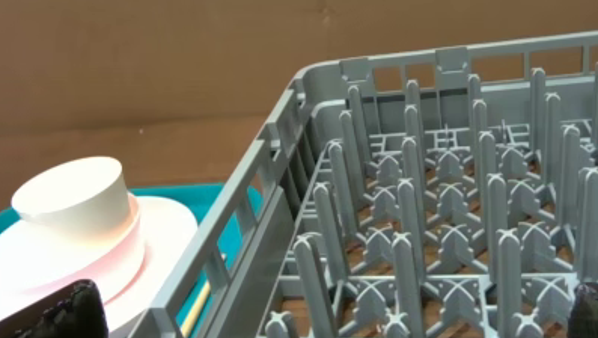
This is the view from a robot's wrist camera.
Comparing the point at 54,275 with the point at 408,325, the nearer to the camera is the point at 408,325.
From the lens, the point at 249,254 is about 32.1cm away.
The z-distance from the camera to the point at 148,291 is 38.0cm.
